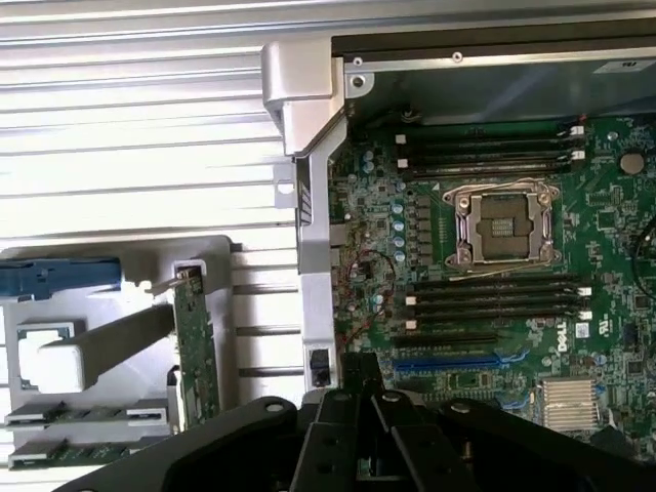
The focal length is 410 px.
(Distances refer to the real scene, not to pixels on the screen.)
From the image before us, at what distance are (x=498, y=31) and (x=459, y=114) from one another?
0.131 metres

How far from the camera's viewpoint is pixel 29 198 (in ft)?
1.244

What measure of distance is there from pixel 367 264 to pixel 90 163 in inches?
10.85

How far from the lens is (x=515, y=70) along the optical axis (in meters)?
0.239

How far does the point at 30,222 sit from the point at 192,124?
0.182 m

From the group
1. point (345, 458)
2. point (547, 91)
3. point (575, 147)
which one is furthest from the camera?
point (575, 147)

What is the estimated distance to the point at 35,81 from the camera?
37.4cm

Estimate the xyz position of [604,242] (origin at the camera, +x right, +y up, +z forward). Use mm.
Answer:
(241, 7, 347)

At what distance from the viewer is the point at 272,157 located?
371 mm

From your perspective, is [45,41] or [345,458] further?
[45,41]

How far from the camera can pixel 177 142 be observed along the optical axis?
373 millimetres

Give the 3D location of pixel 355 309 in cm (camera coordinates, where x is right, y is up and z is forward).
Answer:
(2.4, -5.1, 35.1)

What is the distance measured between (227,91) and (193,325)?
21.2cm

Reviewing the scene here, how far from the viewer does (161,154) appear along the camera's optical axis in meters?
0.374

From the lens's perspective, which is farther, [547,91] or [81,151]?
[81,151]

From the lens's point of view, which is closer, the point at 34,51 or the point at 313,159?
the point at 313,159

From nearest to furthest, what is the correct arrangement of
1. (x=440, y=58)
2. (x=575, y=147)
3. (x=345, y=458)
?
(x=345, y=458) → (x=440, y=58) → (x=575, y=147)

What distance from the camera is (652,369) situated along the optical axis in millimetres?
350

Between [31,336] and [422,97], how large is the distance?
0.393 meters

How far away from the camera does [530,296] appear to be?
349mm

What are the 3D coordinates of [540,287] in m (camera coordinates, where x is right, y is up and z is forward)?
(0.185, -0.032, 0.348)

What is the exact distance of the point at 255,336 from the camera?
14.84 inches

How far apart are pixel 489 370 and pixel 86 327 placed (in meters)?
0.370
